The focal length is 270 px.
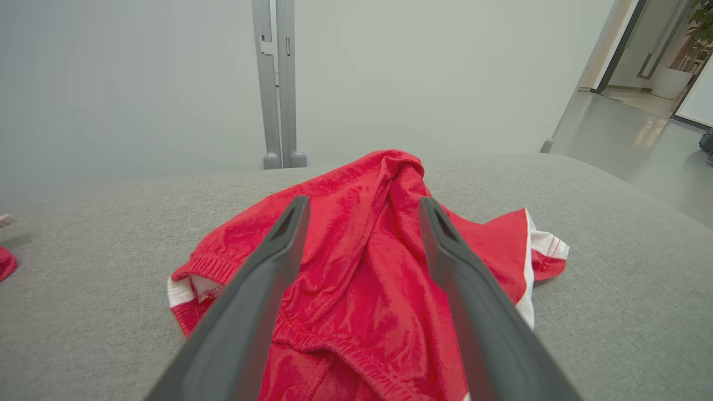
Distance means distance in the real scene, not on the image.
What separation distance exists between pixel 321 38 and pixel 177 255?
52.6 centimetres

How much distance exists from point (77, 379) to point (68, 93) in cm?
60.0

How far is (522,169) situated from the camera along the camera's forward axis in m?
0.453

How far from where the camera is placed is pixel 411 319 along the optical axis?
0.551 feet

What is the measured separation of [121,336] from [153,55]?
54.2 centimetres

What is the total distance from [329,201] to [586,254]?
0.921ft

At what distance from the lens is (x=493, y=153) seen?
0.937 meters

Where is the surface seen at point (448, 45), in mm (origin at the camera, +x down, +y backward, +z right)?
(-367, -668, 232)

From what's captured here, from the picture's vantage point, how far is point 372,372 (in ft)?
0.470

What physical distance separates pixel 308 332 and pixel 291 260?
0.116 m

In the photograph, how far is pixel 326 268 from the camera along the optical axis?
0.647 feet

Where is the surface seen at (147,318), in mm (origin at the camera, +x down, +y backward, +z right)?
(88, -181, -144)

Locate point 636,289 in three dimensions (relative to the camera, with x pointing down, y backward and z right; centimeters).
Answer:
(9.5, -24.7, 27.4)

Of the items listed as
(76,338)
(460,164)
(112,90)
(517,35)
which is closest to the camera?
(76,338)

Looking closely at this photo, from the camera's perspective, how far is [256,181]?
13.58 inches

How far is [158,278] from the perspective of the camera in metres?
0.208

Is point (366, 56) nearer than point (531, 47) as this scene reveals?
Yes

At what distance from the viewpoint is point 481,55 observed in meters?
0.712

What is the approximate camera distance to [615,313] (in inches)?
8.70

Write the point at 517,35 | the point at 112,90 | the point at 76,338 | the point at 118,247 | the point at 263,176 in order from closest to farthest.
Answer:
the point at 76,338, the point at 118,247, the point at 263,176, the point at 112,90, the point at 517,35

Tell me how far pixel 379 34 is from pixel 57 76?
642 millimetres

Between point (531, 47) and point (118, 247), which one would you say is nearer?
point (118, 247)

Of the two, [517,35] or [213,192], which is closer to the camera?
[213,192]
